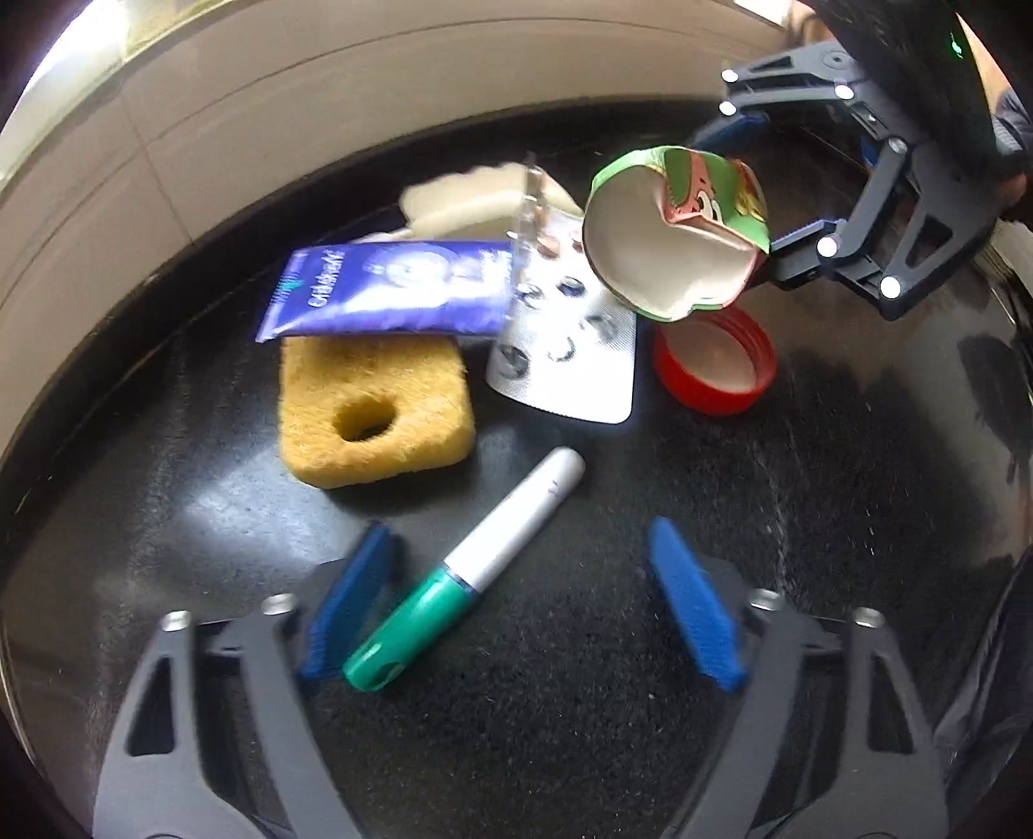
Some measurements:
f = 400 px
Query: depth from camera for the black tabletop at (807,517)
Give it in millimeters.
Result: 119 mm
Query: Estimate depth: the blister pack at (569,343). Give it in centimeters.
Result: 12.0 cm
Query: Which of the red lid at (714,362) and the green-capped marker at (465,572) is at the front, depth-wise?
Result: The green-capped marker
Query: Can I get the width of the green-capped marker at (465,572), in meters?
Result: 0.014 m
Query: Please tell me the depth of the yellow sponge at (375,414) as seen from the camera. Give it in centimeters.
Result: 12.2 cm
